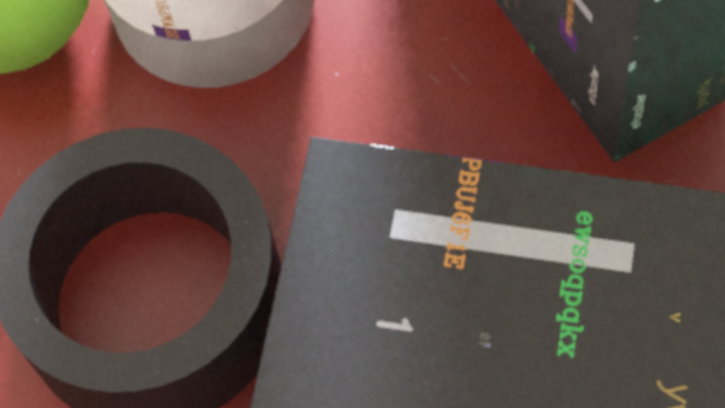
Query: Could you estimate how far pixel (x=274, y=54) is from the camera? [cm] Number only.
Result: 68.5
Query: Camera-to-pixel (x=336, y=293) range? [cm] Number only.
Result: 58.4
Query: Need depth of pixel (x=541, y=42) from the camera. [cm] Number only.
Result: 66.7
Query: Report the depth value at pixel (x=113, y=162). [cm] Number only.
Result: 62.4
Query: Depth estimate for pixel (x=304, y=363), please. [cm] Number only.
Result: 57.4
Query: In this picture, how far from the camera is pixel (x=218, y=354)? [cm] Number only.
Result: 59.0
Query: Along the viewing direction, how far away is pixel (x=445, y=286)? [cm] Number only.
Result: 58.2
